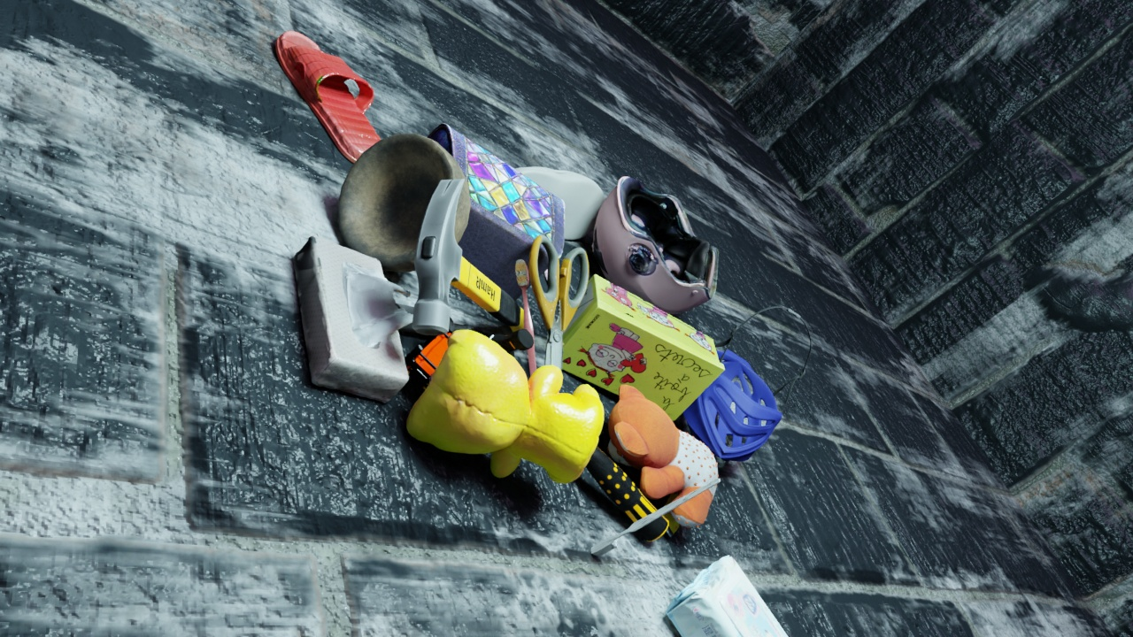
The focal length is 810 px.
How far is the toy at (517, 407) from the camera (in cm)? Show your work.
Edge pixels: (432, 377), (593, 453)
Real size across the line of sight ~ 18.2 cm
Size in pixels = sqrt((593 - 432)**2 + (453 - 377)**2) = 178 px
Depth = focal length * real size / size in pixels = 810 * 18.2 / 178 = 82.8 cm
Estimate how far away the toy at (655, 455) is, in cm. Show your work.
Edge pixels: (609, 415), (712, 501)
Real size across the line of sight ~ 17.3 cm
Size in pixels = sqrt((712 - 609)**2 + (501 - 415)**2) = 134 px
Depth = focal length * real size / size in pixels = 810 * 17.3 / 134 = 104.6 cm
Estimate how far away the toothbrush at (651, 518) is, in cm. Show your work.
Edge pixels: (591, 554), (721, 481)
Real size across the line of sight ~ 15.7 cm
Size in pixels = sqrt((721 - 591)**2 + (554 - 481)**2) = 149 px
Depth = focal length * real size / size in pixels = 810 * 15.7 / 149 = 85.3 cm
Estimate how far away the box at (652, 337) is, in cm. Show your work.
Edge pixels: (572, 318), (705, 388)
Real size across the line of sight ~ 21.0 cm
Size in pixels = sqrt((705 - 572)**2 + (388 - 318)**2) = 150 px
Depth = focal length * real size / size in pixels = 810 * 21.0 / 150 = 113.4 cm
